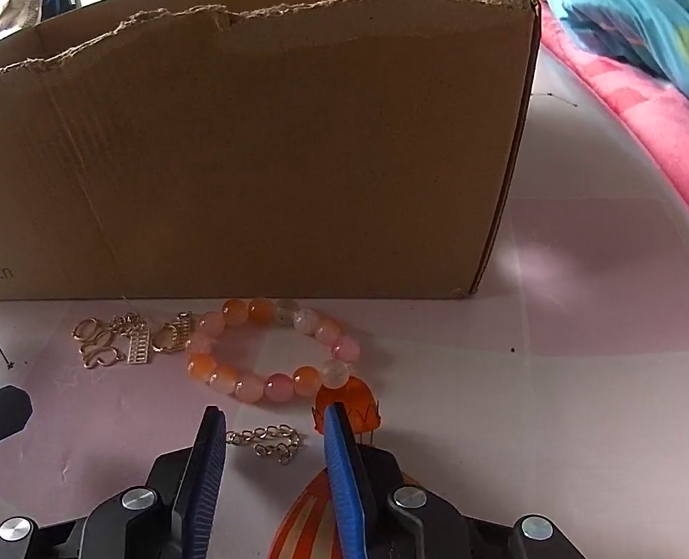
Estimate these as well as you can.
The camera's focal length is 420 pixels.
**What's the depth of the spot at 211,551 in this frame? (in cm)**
approximately 9.4 cm

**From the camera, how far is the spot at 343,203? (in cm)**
approximately 12.6 cm

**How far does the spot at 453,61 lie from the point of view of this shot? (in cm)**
approximately 9.4 cm

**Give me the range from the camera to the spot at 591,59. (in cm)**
approximately 38.3 cm

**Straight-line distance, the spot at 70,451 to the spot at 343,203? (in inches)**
approximately 4.8 in

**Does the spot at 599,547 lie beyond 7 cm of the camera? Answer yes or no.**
yes

